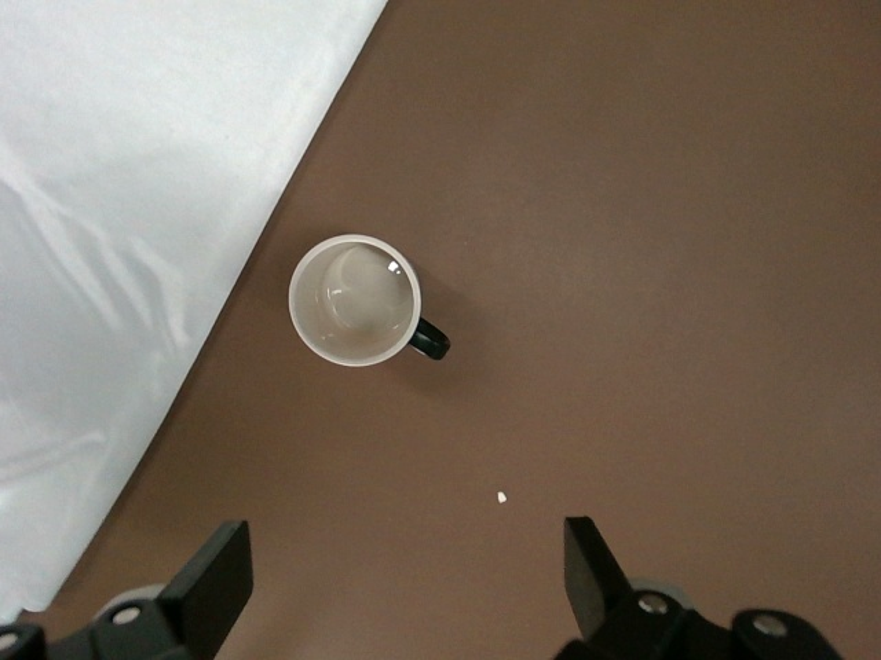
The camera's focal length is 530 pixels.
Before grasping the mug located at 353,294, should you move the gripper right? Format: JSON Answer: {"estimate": false}
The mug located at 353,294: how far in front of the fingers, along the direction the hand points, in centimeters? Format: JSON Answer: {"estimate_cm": 30.9}
